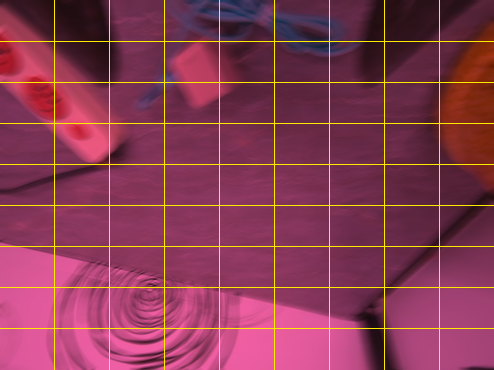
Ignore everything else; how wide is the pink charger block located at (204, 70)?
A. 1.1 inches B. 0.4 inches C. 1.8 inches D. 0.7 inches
C
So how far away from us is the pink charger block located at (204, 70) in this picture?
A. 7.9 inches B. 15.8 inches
A
